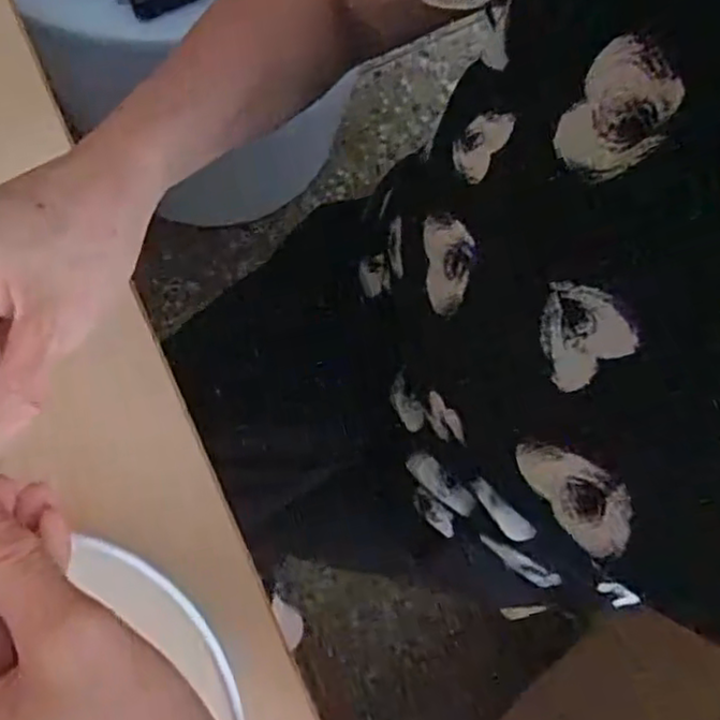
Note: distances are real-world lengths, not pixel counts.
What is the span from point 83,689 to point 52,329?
11.1cm

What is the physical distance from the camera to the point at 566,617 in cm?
53.8

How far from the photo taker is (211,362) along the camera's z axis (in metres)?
0.573

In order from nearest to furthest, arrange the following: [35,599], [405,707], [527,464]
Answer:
[35,599]
[527,464]
[405,707]

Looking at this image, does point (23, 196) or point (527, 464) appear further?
point (527, 464)

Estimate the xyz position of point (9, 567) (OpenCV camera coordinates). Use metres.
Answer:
(-0.112, 0.065, 0.219)

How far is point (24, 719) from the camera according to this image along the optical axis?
0.198 meters

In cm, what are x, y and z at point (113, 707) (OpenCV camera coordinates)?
(-7.1, 9.8, 20.6)

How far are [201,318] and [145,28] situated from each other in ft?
0.825

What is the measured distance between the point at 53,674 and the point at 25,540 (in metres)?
0.045

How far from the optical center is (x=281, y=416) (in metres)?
0.591

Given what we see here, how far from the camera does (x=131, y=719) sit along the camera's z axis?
8.14 inches

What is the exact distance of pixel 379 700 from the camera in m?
0.508

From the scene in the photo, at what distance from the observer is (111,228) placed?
0.244m

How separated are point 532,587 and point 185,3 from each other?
0.534 meters

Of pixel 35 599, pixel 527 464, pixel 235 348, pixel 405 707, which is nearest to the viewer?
pixel 35 599

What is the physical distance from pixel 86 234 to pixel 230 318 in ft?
1.151

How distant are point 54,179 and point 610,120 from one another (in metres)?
0.203

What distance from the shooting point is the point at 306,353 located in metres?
0.606

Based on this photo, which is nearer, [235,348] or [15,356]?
[15,356]

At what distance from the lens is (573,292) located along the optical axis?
287 mm

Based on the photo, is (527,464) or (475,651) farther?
(475,651)

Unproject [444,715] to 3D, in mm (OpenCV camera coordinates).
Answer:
(49, 227, 509)
